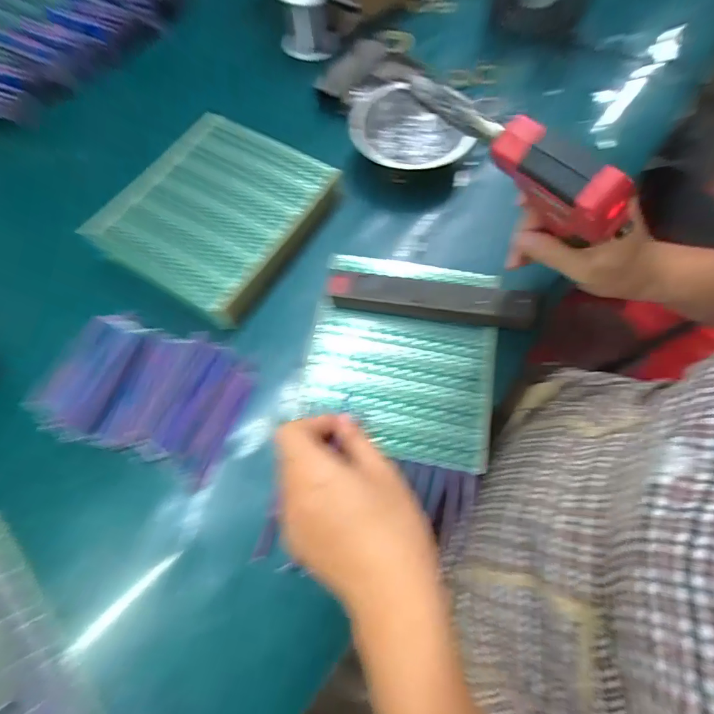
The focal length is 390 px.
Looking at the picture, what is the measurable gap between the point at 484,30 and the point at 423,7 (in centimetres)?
11.5

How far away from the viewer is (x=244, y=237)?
370mm

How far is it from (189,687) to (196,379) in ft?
0.743

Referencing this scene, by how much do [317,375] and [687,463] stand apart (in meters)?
0.258

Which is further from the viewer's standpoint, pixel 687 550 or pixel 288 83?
pixel 288 83

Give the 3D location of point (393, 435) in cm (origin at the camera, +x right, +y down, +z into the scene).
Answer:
(3.1, 6.7, 33.1)

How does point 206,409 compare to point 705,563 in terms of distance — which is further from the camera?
point 206,409

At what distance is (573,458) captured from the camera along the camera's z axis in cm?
32.0

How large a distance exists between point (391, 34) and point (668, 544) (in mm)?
626

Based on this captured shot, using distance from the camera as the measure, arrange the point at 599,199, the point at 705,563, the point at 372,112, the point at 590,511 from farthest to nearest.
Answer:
the point at 372,112 > the point at 590,511 > the point at 599,199 > the point at 705,563

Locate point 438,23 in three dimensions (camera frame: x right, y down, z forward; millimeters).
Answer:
(114, -463, 540)

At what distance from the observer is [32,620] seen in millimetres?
289

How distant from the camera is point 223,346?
1.176 feet

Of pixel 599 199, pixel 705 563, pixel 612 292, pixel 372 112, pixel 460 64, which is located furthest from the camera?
pixel 460 64

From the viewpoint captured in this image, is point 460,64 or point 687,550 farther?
point 460,64

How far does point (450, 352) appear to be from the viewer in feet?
1.182

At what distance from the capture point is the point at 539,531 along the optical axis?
0.289 m

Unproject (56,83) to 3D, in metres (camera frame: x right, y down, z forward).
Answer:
(-0.377, -0.343, 0.487)

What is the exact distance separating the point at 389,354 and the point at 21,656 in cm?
35.0

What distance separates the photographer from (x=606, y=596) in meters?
0.248

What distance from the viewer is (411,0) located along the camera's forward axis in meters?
0.549

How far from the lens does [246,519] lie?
0.315 meters

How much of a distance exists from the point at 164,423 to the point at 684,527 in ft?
1.133
